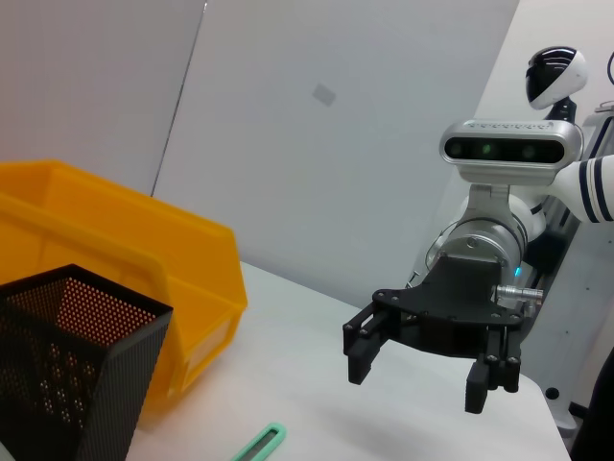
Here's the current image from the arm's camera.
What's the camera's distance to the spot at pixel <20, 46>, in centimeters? about 52.0 cm
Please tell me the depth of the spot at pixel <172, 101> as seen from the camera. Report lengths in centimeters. about 83.0 cm
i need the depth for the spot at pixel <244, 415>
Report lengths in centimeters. about 46.7 cm
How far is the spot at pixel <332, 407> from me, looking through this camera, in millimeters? about 525 mm
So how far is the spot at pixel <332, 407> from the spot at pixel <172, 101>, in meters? about 0.504 m
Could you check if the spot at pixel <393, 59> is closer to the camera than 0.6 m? no
